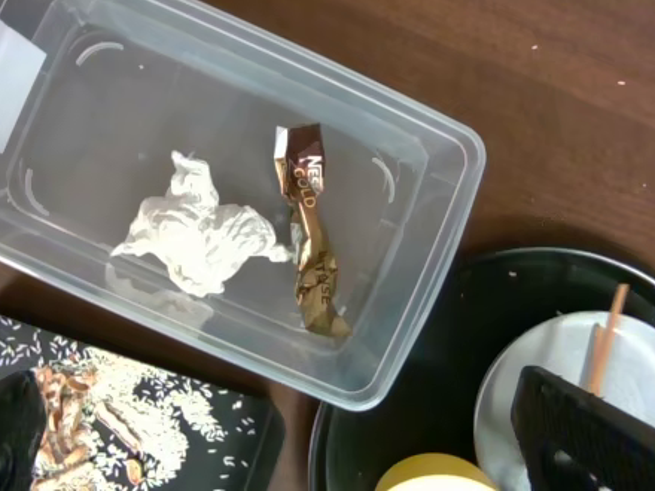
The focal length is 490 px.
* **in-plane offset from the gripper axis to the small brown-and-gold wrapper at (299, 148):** Right: 12 mm; down: 31 mm
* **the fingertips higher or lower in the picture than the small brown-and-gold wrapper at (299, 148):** Lower
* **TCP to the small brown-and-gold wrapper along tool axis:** 264 mm
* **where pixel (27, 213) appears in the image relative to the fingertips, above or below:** Above
